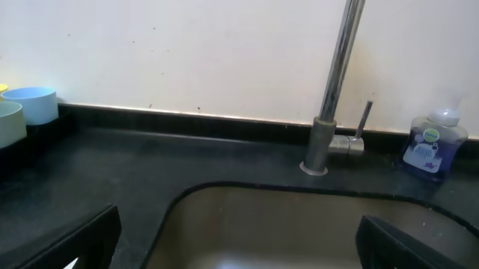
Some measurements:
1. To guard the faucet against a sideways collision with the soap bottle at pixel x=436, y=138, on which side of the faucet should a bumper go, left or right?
Right
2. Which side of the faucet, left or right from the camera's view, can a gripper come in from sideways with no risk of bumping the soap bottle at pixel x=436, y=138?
Left
